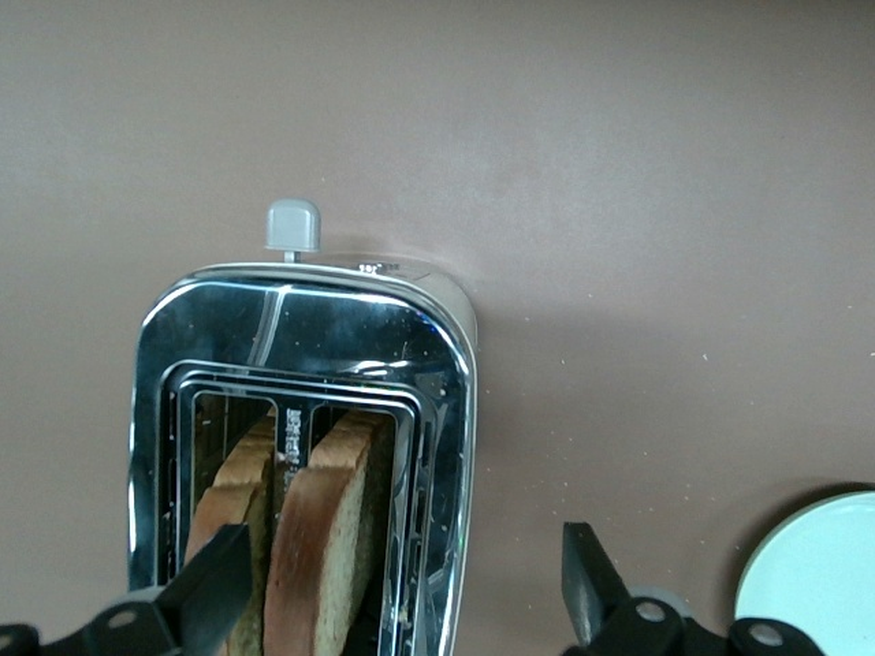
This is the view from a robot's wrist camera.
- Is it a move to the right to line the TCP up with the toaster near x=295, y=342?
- no
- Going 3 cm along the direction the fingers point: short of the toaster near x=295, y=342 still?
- yes
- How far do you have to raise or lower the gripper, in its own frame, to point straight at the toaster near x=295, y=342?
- up by 5.4 cm
